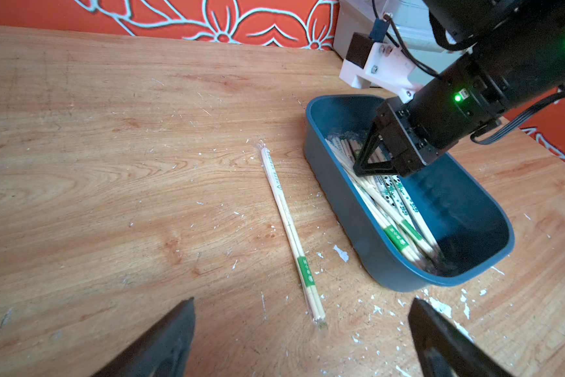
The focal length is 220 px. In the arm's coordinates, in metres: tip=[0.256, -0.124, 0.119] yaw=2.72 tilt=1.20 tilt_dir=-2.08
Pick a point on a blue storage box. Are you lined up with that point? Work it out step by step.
Blue storage box: at (466, 220)
Spot straight below the gripper: (271, 347)
Gap right in the image ~ 0.224 m
Gap up in the image ~ 0.120 m
Image right, in the arm's axes = (cos(yaw), sin(yaw)) = (cos(2.72), sin(2.72)) = (-0.912, 0.409)
Image up, in the arm's axes = (-sin(yaw), cos(yaw)) = (-0.409, -0.912)
Move = gap right * image right + gap up * image up = 0.224 * (-0.912, 0.409) + 0.120 * (-0.409, -0.912) = (-0.253, -0.018) m
Goal = tip + move = (0.256, -0.124) + (-0.253, -0.018) = (0.003, -0.142) m
Distance to move = sqrt((-0.253)**2 + (-0.018)**2) = 0.254 m
Lined up (within 0.02 m)? 0.254 >= 0.02, so no
